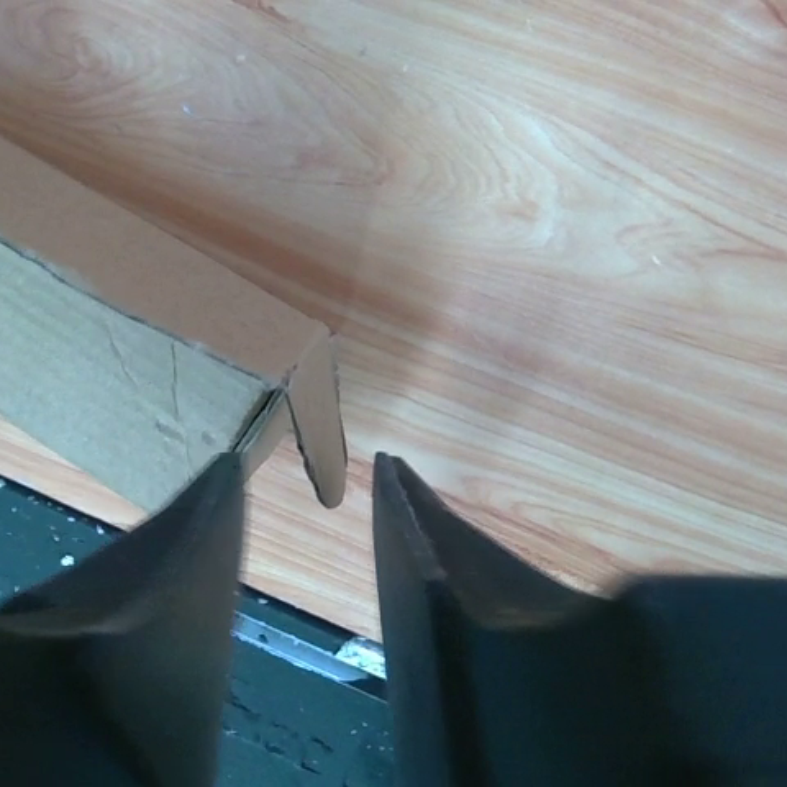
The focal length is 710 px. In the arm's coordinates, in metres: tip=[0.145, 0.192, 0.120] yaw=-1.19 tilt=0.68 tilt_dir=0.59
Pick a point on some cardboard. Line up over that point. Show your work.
Cardboard: pixel (104, 335)
Where the gripper would land: (344, 376)
Error right in the picture: about -0.041 m
Error up in the picture: about 0.028 m
Picture right, in the arm's axes = (cos(yaw), sin(yaw)) = (cos(-1.19), sin(-1.19)) = (0.372, -0.928)
Picture up, in the arm's axes = (-sin(yaw), cos(yaw)) = (0.928, 0.372)
Move = error right * picture right + error up * picture up = -0.041 * (0.372, -0.928) + 0.028 * (0.928, 0.372) = (0.011, 0.048) m
New position = tip + move = (0.145, 0.192) + (0.011, 0.048) = (0.156, 0.240) m
Distance to move = sqrt(0.011^2 + 0.048^2) = 0.049 m
Lined up to begin with (within 0.02 m)? 0.049 >= 0.02, so no
